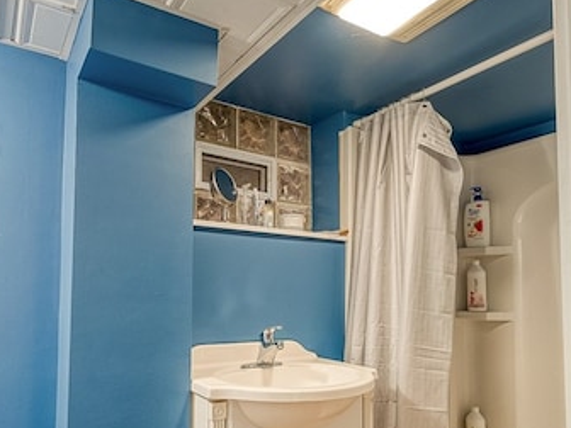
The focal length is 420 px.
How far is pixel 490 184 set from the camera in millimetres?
2233

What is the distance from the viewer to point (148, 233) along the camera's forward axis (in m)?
1.12

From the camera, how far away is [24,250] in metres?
1.12

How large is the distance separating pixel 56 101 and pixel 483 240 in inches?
75.6

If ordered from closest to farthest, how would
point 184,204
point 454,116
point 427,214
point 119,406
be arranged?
point 119,406
point 184,204
point 427,214
point 454,116

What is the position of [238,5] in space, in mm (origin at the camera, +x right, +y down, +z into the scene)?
(-125, -506, 1116)

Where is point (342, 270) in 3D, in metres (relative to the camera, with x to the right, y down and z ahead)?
(0.23, 0.25, 1.77)

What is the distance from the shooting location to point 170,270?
44.9 inches

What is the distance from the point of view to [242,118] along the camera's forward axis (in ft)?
5.98

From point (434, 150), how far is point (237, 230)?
79cm

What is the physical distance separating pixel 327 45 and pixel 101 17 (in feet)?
2.30

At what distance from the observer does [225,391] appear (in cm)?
103

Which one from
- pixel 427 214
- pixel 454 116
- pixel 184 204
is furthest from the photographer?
pixel 454 116

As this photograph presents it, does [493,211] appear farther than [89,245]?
Yes

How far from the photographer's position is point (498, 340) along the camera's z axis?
2.07m

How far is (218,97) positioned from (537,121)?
4.76 feet

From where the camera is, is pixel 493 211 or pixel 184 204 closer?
pixel 184 204

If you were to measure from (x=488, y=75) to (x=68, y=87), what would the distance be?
1.45m

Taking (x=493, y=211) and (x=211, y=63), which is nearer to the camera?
(x=211, y=63)

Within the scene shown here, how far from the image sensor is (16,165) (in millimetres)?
1153

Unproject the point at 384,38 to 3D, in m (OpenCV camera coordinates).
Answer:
(0.29, -0.53, 1.41)

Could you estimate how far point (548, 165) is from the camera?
2.02 meters

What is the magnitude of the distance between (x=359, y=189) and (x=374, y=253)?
30 cm
